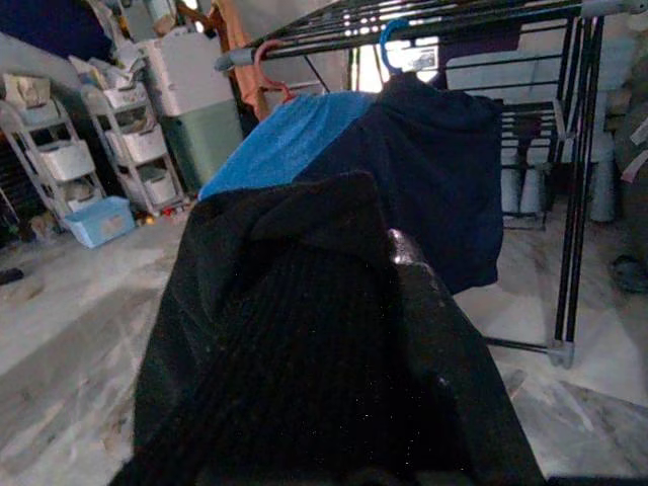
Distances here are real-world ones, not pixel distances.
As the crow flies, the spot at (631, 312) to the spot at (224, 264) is 141.0 centimeters.
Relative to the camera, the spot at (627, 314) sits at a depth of 115.0 centimeters.
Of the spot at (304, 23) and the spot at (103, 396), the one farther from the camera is the spot at (103, 396).
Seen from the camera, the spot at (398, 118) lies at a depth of 52.6 centimeters.
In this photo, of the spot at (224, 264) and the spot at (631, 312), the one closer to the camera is the spot at (224, 264).
